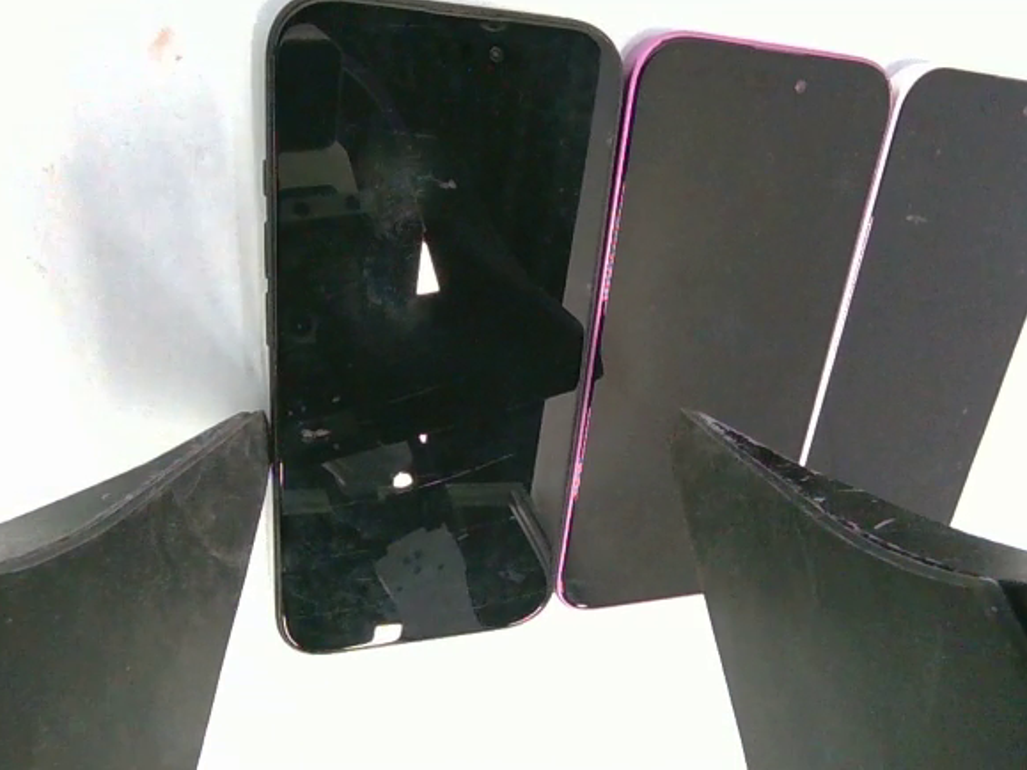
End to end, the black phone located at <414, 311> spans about 15 cm.
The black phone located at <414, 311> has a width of 7 cm.
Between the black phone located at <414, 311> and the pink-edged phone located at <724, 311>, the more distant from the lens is the pink-edged phone.
